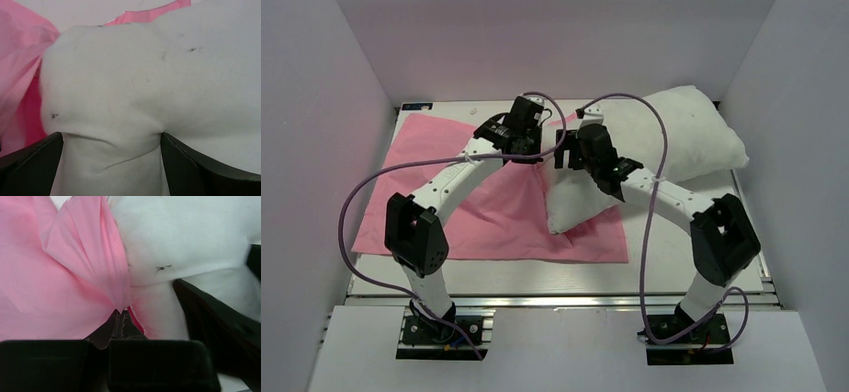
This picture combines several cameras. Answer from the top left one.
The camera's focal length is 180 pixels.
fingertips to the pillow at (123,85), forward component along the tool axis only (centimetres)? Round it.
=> The pillow at (123,85): 3 centimetres.
